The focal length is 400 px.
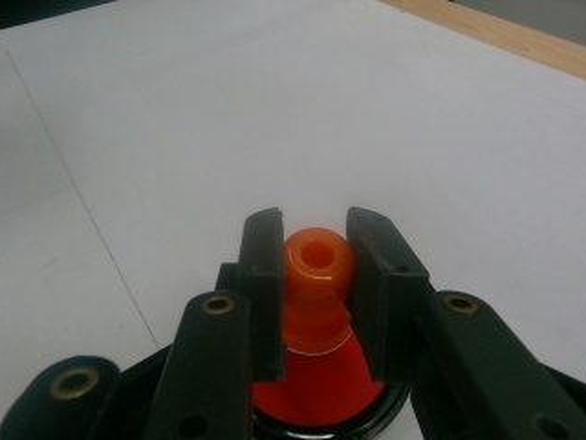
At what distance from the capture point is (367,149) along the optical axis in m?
0.217

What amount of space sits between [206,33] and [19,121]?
15.6 cm

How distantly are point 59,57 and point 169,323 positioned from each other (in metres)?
0.256

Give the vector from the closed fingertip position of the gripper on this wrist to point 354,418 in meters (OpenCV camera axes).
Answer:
(0.013, 0.049, 0.001)

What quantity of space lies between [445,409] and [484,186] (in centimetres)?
15.5

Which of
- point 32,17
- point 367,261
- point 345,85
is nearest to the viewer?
point 367,261

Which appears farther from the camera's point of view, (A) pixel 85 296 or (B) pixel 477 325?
(A) pixel 85 296

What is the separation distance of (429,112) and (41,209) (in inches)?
8.61

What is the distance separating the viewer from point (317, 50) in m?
0.297

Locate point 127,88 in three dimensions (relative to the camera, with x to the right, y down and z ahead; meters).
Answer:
(-0.112, -0.089, 0.265)

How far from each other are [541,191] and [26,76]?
33.5 cm

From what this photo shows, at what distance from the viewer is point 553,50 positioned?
32.8 centimetres

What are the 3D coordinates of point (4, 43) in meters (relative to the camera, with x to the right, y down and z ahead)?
(-0.235, -0.144, 0.312)

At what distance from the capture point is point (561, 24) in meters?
1.284

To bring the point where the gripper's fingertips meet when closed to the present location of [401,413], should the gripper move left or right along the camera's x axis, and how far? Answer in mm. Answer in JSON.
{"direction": "right", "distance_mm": 28}

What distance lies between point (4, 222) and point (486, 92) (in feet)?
0.921

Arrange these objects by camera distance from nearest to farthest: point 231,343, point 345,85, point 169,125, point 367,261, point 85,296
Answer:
1. point 231,343
2. point 367,261
3. point 85,296
4. point 169,125
5. point 345,85

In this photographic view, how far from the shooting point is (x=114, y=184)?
0.202 metres

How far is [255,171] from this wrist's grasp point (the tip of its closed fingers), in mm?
103

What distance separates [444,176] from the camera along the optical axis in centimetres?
20.1

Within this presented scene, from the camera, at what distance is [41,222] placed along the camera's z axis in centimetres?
18.4

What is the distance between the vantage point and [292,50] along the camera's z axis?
29.8 centimetres

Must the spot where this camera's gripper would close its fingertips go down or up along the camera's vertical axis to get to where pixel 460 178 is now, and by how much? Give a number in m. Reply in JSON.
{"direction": "up", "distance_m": 0.029}

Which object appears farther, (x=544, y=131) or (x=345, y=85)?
(x=345, y=85)

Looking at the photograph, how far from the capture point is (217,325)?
6.5 cm

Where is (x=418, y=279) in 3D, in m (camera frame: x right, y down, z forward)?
(0.023, 0.011, 0.075)
